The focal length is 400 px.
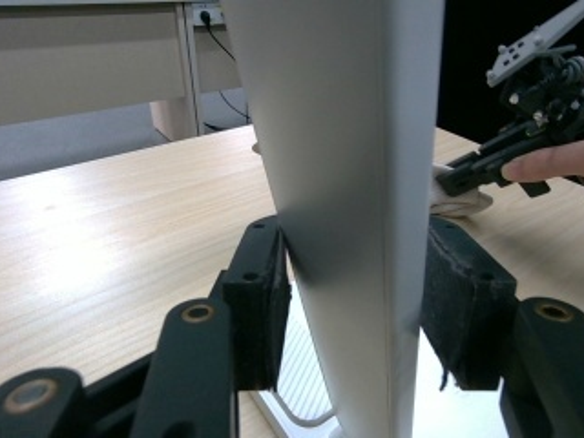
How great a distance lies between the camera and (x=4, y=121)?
4.624 ft

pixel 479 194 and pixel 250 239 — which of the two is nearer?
pixel 250 239

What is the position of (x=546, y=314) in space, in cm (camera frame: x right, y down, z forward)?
(4.3, 1.6, 6.4)

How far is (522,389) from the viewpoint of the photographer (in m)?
0.065

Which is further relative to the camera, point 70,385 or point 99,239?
point 99,239

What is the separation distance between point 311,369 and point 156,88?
64.11 inches

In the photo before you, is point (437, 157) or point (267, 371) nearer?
point (267, 371)

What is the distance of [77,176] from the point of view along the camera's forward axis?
0.448 m

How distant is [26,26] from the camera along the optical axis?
4.276 feet

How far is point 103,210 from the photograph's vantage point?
0.392m

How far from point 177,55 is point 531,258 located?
1582 mm

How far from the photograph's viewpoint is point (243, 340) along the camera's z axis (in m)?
0.076

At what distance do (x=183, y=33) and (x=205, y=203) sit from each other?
138.3cm

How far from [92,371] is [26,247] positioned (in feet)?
0.514

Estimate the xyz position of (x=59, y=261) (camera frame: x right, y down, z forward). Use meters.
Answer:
(-0.186, 0.034, 0.330)

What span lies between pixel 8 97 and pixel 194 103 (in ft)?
2.100

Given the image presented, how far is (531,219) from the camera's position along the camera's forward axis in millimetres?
385

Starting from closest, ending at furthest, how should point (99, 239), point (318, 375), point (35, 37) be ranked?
point (318, 375)
point (99, 239)
point (35, 37)

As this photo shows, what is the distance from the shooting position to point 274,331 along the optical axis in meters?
0.079

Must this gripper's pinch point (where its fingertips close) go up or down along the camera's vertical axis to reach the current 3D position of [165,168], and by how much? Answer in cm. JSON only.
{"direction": "up", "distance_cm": 6.5}

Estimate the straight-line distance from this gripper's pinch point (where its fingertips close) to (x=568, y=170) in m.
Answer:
0.222

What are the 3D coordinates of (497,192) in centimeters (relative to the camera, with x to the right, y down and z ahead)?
(23.2, -3.0, 43.1)

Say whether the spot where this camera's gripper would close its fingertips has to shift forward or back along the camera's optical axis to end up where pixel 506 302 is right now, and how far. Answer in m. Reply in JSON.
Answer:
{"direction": "back", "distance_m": 0.043}

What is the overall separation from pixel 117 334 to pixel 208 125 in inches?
81.46

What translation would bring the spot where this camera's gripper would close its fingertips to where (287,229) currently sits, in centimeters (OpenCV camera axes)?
(-1.8, -0.5, -1.2)

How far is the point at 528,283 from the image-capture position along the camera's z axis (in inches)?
12.16

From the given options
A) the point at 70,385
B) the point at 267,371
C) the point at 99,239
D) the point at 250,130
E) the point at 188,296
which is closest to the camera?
the point at 70,385
